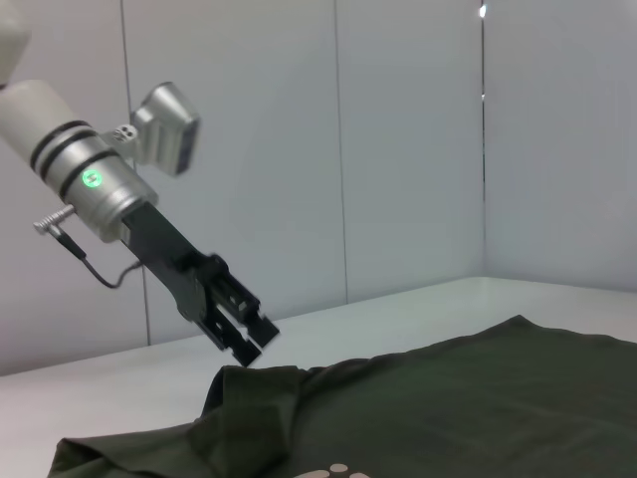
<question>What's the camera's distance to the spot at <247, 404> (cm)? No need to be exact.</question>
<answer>About 55 centimeters</answer>
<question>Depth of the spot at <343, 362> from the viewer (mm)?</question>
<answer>About 690 millimeters</answer>
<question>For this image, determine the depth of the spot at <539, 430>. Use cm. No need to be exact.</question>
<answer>About 51 centimeters</answer>
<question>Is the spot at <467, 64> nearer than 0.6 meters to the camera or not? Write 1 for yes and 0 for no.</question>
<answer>0</answer>
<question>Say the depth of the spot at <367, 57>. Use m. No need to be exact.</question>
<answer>About 1.13 meters</answer>
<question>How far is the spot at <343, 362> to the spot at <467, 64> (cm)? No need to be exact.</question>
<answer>About 83 centimeters</answer>
